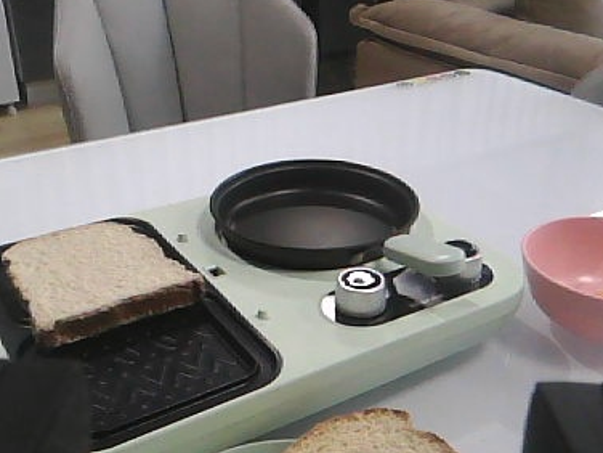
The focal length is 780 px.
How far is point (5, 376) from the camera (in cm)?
10.0
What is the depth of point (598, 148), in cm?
92.7
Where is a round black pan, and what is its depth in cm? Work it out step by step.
Location: (303, 212)
Edge pixels: (212, 214), (416, 214)
Span in the image = 416 - 212 = 204 px
Actual span ~ 15.7 cm
Distance = focal length * actual span / span in the image = 780 * 15.7 / 204 = 60.0 cm
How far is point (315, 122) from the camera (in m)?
1.00
